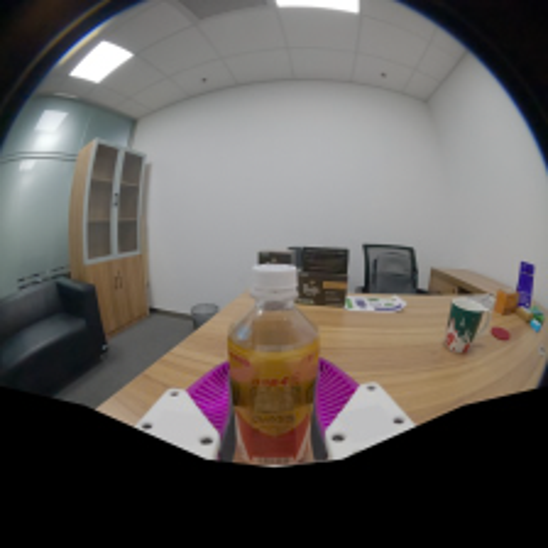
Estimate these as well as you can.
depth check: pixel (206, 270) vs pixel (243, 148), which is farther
That's pixel (206, 270).
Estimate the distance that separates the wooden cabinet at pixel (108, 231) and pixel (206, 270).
Somewhere around 1.08 meters.
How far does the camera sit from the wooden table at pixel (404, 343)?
Roughly 0.36 meters.
